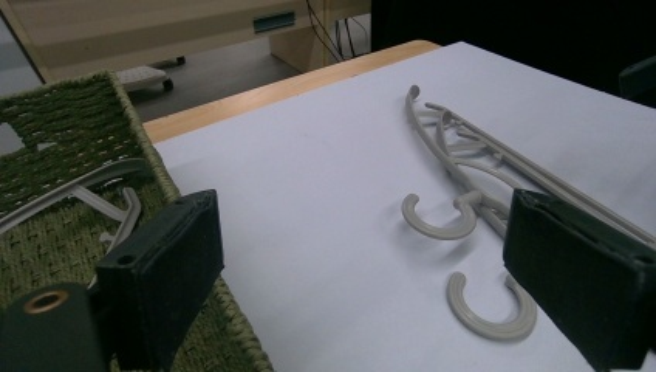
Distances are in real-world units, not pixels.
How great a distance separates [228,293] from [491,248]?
246mm

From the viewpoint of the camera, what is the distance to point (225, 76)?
1.88 m

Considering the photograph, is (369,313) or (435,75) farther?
(435,75)

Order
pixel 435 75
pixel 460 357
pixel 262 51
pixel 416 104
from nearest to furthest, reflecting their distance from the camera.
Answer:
pixel 460 357 → pixel 416 104 → pixel 435 75 → pixel 262 51

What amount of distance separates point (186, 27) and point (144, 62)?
214 mm

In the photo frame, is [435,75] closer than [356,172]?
No

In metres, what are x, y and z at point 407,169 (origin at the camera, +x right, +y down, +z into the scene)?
(0.090, -0.017, 0.374)

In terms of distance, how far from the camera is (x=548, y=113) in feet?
1.53

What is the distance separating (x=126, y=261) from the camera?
6.3 centimetres

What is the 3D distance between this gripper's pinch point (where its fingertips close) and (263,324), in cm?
17.0

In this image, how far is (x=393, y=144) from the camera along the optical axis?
410mm

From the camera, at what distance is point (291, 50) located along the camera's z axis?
1.95 m

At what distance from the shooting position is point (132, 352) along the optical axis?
63mm

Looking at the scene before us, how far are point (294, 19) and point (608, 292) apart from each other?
1.75m

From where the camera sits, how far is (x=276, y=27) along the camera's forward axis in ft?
5.10

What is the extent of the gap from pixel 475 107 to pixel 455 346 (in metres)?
0.36

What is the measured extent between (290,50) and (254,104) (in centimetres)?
159.3

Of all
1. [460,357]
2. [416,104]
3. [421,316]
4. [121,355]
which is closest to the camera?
[121,355]

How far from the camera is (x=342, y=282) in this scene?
26.9cm

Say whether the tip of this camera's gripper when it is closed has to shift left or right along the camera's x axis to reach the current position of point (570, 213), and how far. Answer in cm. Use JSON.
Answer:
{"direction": "right", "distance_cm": 4.5}

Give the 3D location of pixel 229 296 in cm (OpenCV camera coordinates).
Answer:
(-3.8, 4.4, 13.1)

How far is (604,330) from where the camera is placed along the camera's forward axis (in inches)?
2.55

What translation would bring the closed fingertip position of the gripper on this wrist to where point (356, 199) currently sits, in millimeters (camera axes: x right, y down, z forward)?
(19, 8, 228)

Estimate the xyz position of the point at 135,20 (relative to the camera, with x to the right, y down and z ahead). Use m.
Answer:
(-0.688, -0.588, 1.192)

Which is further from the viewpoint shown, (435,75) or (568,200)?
(435,75)

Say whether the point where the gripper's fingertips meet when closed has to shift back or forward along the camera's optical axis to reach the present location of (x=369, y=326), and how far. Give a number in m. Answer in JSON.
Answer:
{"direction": "forward", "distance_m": 0.130}
